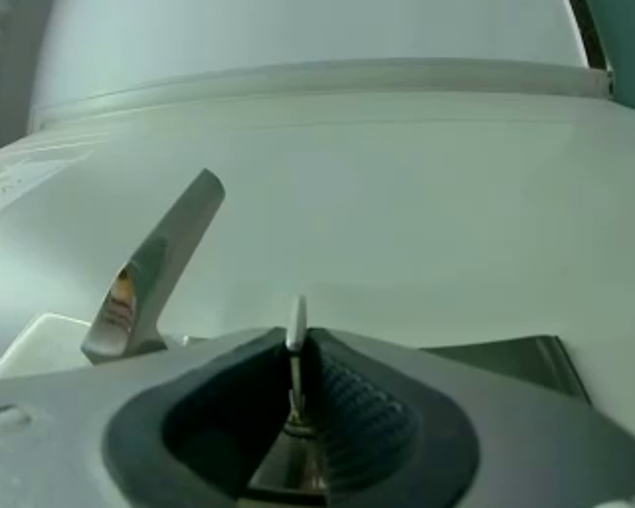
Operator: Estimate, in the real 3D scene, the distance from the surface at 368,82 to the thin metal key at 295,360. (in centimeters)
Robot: 86.5 cm
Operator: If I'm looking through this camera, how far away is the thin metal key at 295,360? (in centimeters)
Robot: 10.8 cm
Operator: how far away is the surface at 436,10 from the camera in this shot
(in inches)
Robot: 27.7 in
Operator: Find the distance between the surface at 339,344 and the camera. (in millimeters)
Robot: 103 mm
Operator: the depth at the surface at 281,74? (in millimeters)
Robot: 773 mm
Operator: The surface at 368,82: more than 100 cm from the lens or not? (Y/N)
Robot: N
